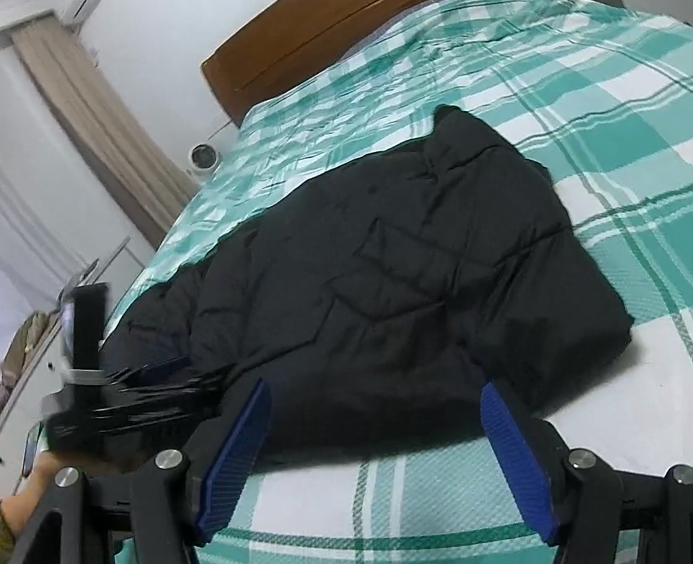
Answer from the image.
**Find the distance between the green-and-white checked cover @ (x=692, y=223) and the camera. Give it in mm. Reply in plain English.**
165 millimetres, roughly.

**how far apart the spot at pixel (x=183, y=101) and the green-and-white checked cover @ (x=692, y=223)
Give it in mm. Reply in plain English.**
About 2579 millimetres, straight-line.

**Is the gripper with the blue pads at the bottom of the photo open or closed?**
Open

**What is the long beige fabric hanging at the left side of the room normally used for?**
Blocking light and giving privacy

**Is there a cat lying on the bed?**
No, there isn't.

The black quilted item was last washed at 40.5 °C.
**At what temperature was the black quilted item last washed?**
It was last washed at 40.5 °C.

